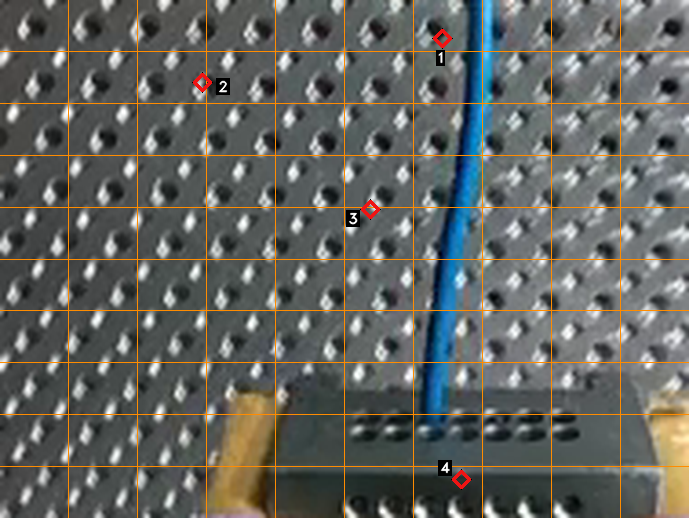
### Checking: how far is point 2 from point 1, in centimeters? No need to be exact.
9

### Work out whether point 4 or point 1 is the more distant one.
point 1

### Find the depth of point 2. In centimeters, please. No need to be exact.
39

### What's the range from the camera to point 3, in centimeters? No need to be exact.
40

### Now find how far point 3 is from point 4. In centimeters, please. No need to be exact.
29

